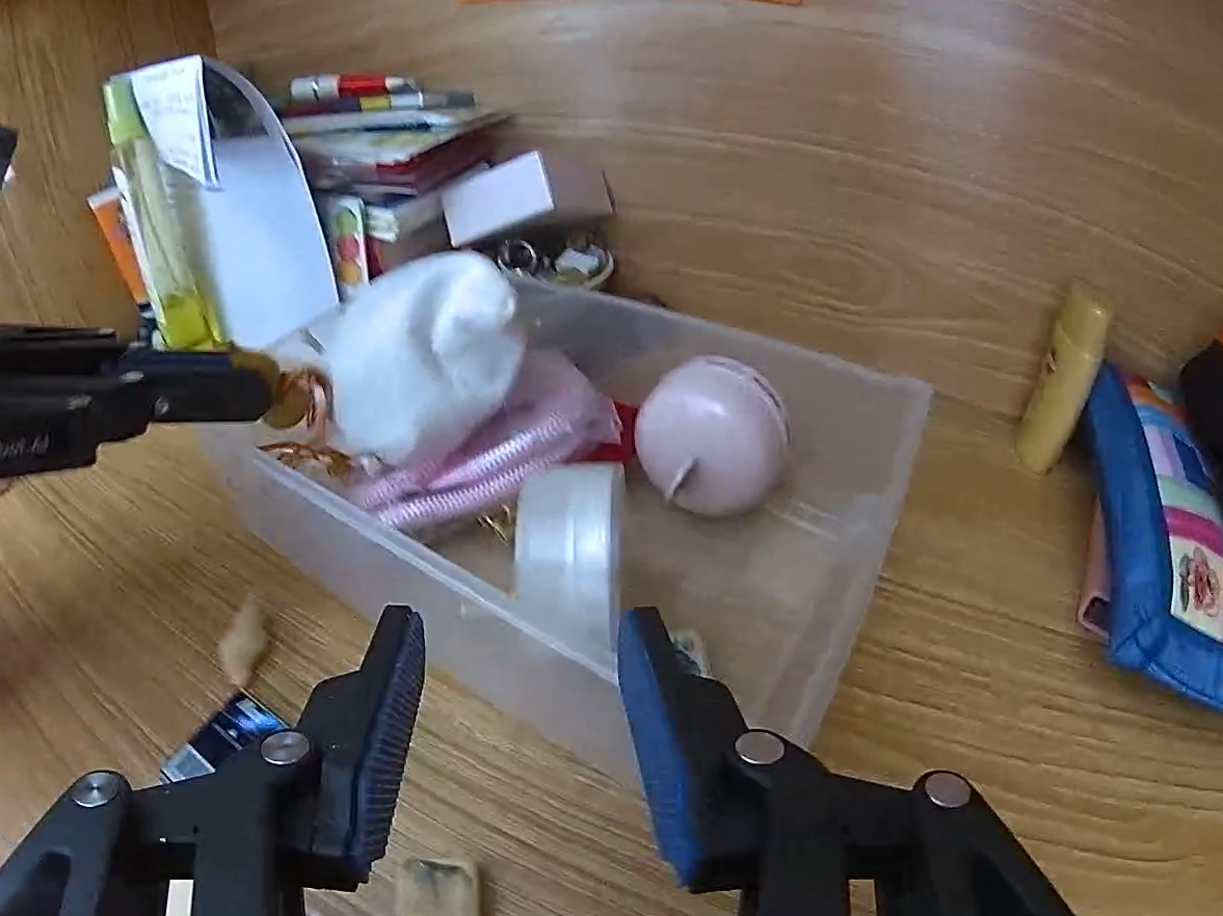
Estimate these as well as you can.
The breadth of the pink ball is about 6.1 cm.
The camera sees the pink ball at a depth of 23.1 cm.
